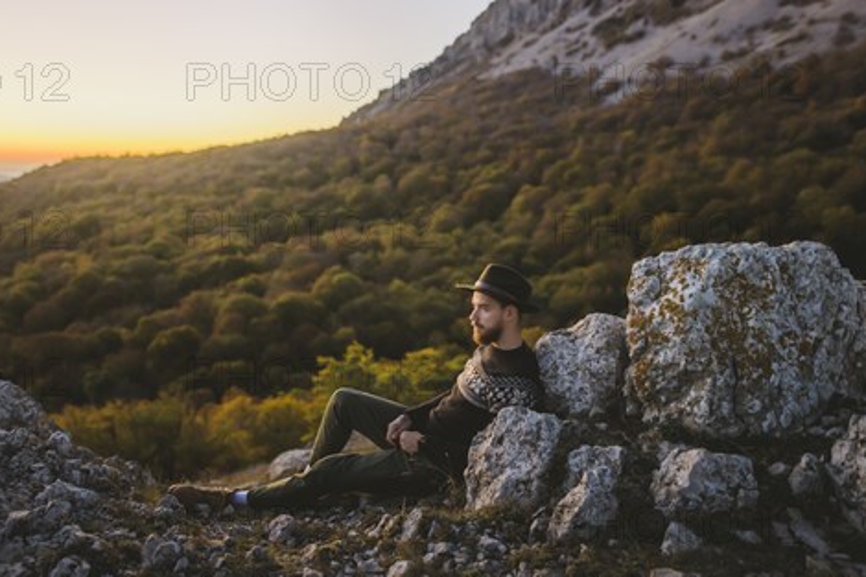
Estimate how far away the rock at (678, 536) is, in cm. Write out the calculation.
Edge pixels: (660, 543), (702, 543)
Actual span ≈ 20.7 cm
Span in pixels = 702 - 660 = 42 px
Focal length ≈ 630 px
Depth = focal length * actual span / span in pixels = 630 * 20.7 / 42 = 310.5 cm
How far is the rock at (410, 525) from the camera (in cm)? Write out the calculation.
Edge pixels: (415, 508), (407, 542)
Actual span ≈ 21.1 cm
Span in pixels = sqrt((415 - 407)^2 + (542 - 508)^2) = 35 px
Depth = focal length * actual span / span in pixels = 630 * 21.1 / 35 = 379.8 cm
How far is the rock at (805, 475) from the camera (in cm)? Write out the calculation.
Edge pixels: (805, 453), (805, 498)
Actual span ≈ 23.7 cm
Span in pixels = 498 - 453 = 45 px
Depth = focal length * actual span / span in pixels = 630 * 23.7 / 45 = 331.8 cm
